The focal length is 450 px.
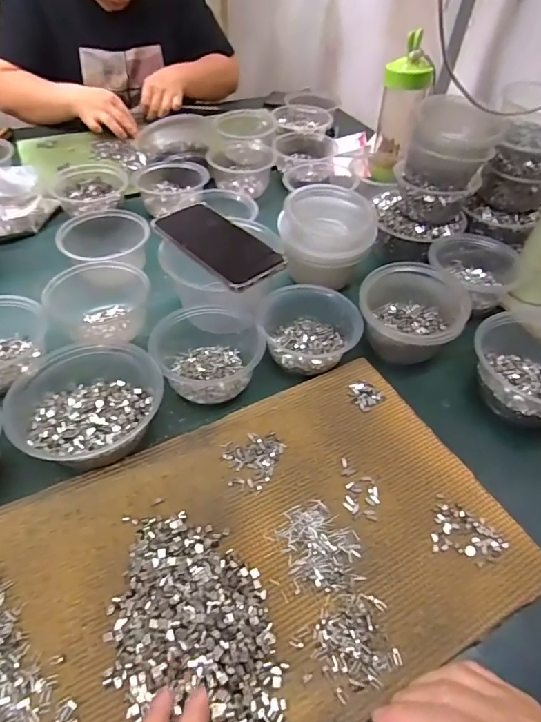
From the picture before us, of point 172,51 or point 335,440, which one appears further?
point 172,51

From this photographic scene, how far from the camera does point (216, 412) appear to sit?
475 millimetres

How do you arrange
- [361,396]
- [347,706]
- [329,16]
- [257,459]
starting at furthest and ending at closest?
[329,16]
[361,396]
[257,459]
[347,706]

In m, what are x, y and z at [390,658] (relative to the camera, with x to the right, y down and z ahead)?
(0.085, 0.209, 0.317)

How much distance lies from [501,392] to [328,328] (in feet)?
0.646

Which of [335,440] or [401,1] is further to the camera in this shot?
[401,1]

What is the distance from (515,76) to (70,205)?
735 mm

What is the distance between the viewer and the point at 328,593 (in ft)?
1.132

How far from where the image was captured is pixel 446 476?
0.415 meters

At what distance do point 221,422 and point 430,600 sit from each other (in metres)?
0.237

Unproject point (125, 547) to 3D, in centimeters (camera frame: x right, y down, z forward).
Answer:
(-11.8, 15.1, 36.7)

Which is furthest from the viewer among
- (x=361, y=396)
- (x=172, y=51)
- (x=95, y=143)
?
(x=172, y=51)

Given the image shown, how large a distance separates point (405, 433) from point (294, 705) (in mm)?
246

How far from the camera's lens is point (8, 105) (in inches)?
35.07

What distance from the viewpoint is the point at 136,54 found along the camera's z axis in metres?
0.954

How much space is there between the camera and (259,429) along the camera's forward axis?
0.445 meters

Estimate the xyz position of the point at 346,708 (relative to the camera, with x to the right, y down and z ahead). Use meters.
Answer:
(0.050, 0.229, 0.298)

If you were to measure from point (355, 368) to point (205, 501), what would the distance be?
0.723 ft

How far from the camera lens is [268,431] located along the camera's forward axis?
44.4cm

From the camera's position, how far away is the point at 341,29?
1064 mm

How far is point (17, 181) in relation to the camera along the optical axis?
0.651 m

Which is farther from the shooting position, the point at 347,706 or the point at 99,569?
the point at 99,569

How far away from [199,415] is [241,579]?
0.176 meters
